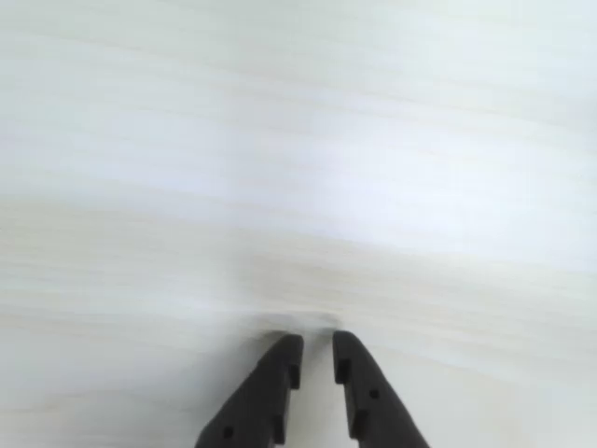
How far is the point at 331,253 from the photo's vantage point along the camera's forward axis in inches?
4.65

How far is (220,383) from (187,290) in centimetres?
3.6

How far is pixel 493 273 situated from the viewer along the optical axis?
120mm

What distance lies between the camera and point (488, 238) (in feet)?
0.39

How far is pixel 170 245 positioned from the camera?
0.382 feet

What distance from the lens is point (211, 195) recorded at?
0.12m

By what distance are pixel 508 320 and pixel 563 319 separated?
0.02 m

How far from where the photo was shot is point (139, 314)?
11.7 centimetres

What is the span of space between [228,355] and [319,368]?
0.03 meters

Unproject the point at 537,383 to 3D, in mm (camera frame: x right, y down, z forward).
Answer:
(100, 52, 121)

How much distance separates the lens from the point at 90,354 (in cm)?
11.7

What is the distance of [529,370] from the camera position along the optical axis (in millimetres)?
121

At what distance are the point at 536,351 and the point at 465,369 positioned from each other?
0.03 meters

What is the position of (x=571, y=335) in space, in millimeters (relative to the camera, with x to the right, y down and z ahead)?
(114, 34, 122)

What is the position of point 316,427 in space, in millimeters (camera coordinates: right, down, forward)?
(16, 68, 120)

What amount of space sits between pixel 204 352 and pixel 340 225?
6.8 cm

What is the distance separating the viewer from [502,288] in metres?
0.12

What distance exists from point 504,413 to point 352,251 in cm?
8.4
